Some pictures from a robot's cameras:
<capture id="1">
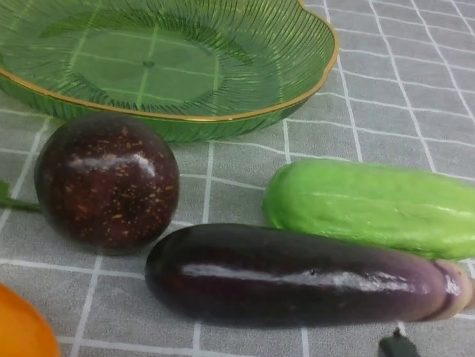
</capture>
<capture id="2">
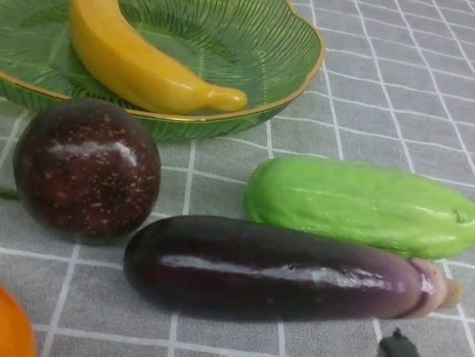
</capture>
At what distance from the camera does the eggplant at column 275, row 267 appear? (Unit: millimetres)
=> 242 millimeters
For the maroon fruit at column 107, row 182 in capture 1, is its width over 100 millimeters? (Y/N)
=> N
